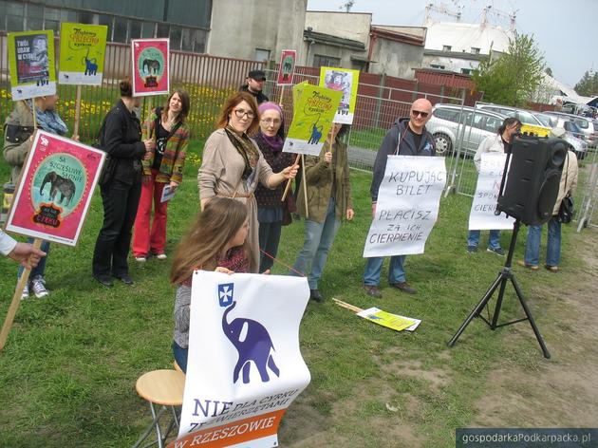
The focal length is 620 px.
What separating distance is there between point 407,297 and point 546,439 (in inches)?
104

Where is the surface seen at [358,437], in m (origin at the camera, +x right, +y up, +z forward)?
(0.39, -1.41, 4.13)

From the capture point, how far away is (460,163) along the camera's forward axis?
1541cm

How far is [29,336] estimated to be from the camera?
4801 millimetres

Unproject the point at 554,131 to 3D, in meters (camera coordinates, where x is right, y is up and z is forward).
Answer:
(3.77, 1.36, 9.19)

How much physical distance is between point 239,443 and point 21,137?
3455 mm

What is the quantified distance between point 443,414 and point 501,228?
4351 mm

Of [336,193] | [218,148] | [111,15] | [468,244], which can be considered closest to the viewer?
[218,148]

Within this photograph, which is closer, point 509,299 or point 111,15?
point 509,299

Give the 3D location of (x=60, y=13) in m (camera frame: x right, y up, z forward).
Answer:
(-7.97, 7.02, 20.83)

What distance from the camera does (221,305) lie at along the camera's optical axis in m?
3.08

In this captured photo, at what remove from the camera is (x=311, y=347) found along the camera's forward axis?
5.33 metres

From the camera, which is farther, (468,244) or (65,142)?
(468,244)

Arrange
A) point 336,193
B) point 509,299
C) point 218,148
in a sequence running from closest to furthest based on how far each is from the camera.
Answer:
point 218,148
point 336,193
point 509,299

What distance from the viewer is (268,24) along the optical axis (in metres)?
27.9

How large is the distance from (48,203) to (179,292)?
1091mm

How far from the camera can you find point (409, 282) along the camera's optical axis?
295 inches

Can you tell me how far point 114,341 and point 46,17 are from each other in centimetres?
1863

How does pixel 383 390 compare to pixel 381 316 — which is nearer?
pixel 383 390

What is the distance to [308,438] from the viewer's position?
13.2 feet

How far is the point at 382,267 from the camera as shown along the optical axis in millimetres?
7539

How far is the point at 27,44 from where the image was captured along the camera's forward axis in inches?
209

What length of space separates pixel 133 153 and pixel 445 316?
3.56 m
